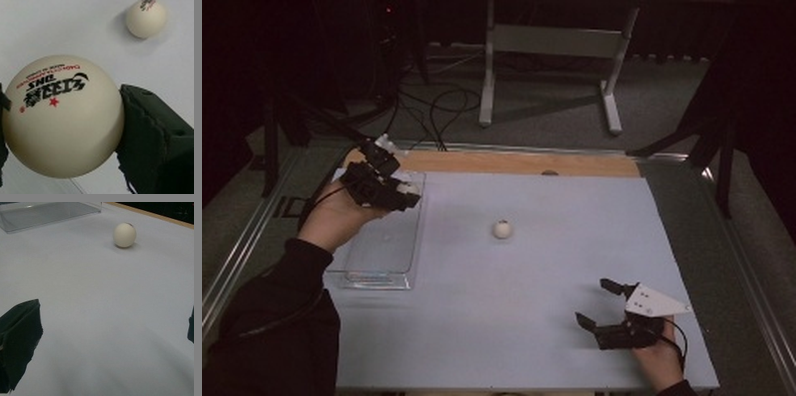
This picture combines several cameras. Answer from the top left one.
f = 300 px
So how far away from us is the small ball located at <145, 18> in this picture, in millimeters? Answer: Somewhere near 312 mm.
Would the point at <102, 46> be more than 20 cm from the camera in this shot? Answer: yes
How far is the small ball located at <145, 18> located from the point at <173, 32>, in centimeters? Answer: Estimated: 5.4 cm.
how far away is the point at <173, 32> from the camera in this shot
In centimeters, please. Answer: That's 35.1 cm.
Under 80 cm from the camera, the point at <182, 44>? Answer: yes
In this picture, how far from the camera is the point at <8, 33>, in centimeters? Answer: That's 32.4 cm.
